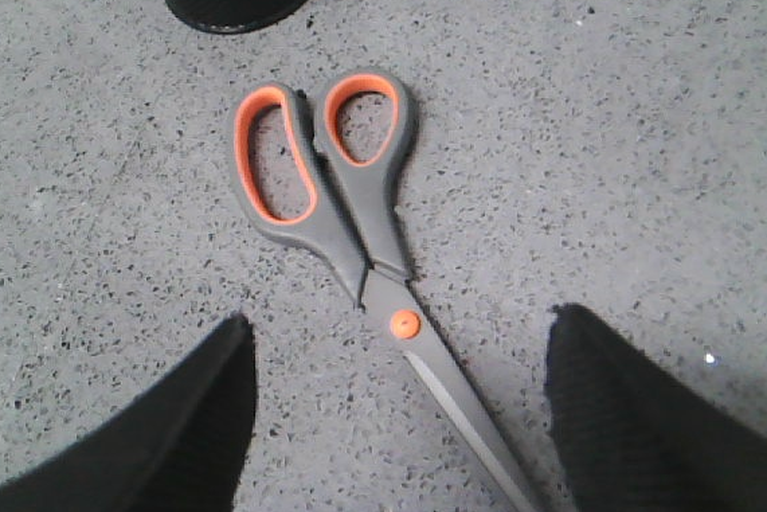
The scissors is located 0.127 m from the end effector's fingertips.
